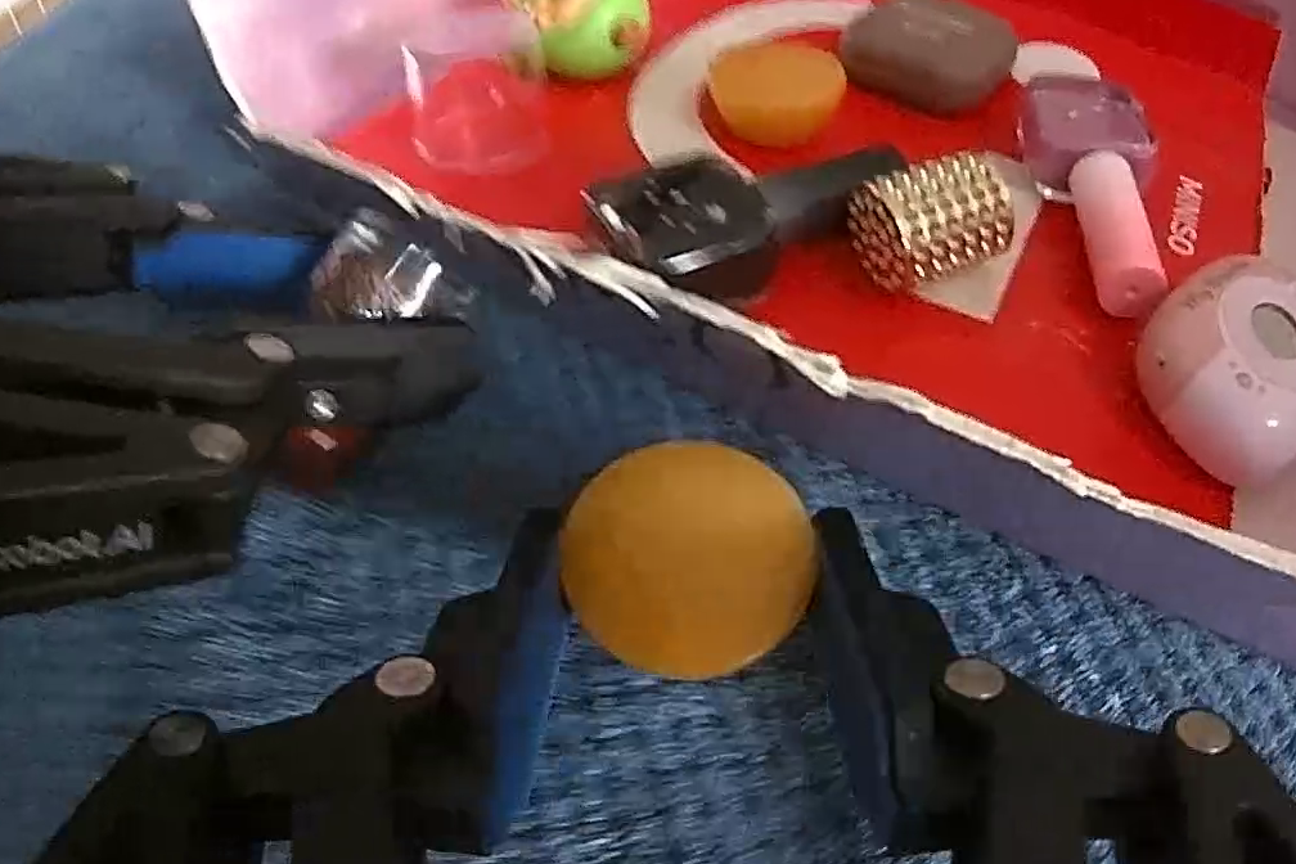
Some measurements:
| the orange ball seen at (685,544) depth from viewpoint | 106mm |
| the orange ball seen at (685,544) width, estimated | 37mm |
